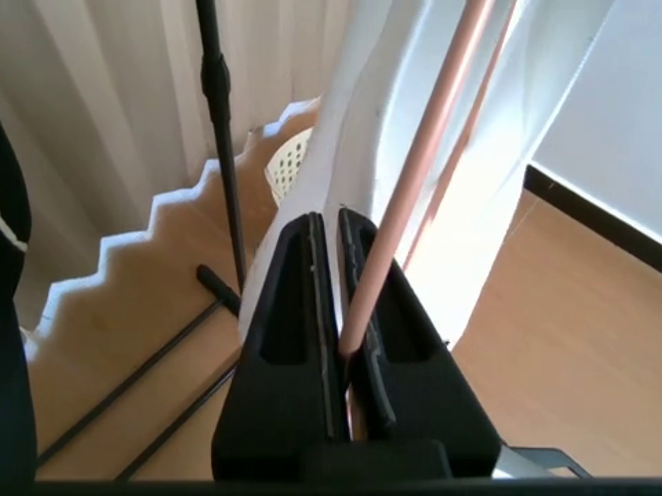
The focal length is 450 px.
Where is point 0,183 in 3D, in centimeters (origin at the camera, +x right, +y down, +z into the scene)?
(-31.2, -6.1, 39.6)

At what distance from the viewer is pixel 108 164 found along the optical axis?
1.00 m

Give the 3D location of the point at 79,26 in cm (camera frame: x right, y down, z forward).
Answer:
(-45.9, -40.4, 77.5)

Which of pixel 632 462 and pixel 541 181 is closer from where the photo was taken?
pixel 632 462

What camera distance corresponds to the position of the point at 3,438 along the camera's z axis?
1.273 feet

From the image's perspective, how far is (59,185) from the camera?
984mm

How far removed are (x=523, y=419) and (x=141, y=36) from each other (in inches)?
49.26

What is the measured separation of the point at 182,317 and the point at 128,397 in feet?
0.79

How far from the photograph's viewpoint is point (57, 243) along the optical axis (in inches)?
41.20

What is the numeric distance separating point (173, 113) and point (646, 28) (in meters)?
1.10

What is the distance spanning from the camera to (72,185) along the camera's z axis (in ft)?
3.34

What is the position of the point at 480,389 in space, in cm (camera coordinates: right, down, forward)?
(38.0, 36.2, 118.7)

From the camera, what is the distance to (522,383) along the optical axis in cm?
120.1

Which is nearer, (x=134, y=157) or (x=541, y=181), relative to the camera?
(x=134, y=157)

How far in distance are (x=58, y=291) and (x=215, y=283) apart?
442 mm

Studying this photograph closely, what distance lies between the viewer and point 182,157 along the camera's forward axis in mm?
1236

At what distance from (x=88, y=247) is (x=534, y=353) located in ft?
4.06

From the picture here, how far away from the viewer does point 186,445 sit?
3.412ft

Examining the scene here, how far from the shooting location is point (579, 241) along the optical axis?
145.8 centimetres

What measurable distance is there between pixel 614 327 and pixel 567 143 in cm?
53.5
